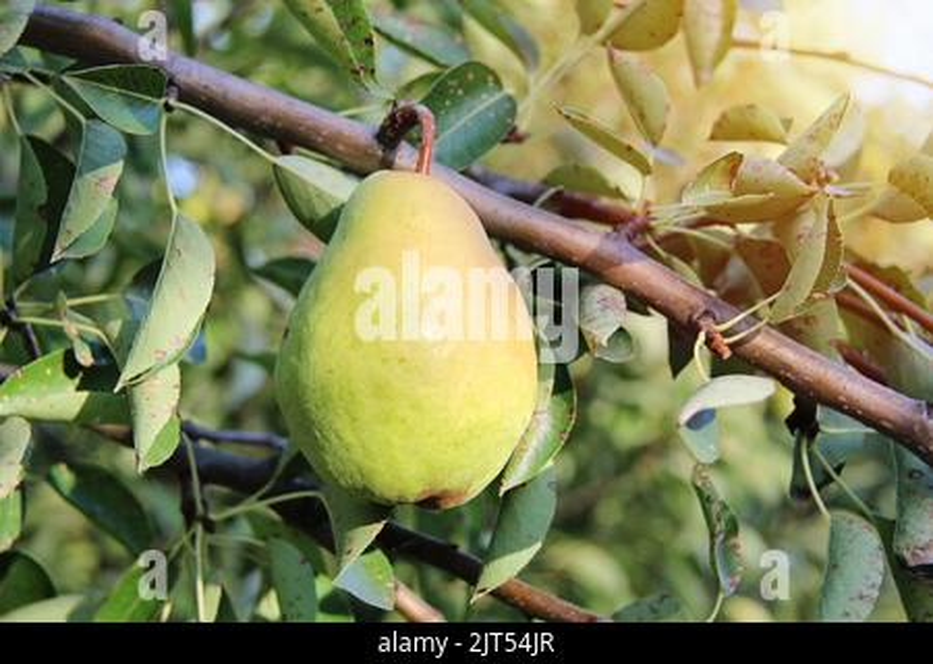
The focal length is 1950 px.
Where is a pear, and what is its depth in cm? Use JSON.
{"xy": [409, 351], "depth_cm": 51.0}
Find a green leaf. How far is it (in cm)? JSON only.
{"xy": [173, 301], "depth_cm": 54.4}
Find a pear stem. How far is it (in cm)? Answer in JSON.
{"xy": [405, 125], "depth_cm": 57.6}
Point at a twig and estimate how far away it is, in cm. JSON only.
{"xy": [318, 526], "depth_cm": 67.5}
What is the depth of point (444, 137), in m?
0.644
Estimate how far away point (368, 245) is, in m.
0.531
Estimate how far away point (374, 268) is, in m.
0.524
